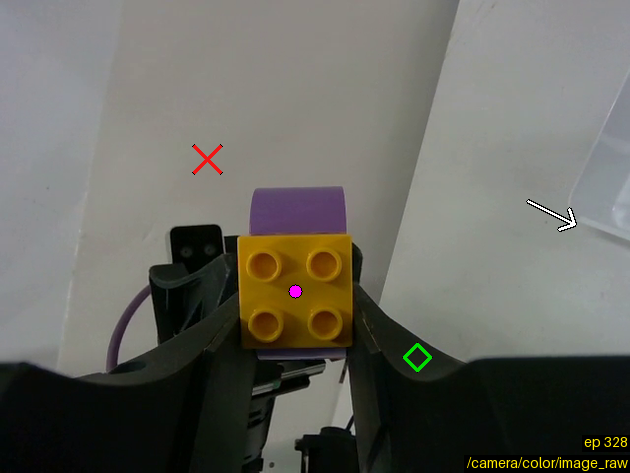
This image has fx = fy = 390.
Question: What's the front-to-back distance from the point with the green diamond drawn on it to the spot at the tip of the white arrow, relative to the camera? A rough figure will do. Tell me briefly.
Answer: By about 26cm.

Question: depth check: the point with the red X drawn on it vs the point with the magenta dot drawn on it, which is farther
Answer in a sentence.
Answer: The more distant is the point with the red X drawn on it.

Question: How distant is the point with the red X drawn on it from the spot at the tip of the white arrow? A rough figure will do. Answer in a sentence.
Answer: My estimate is 56cm.

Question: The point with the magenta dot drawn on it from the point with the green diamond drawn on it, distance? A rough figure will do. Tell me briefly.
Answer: Just about 4cm.

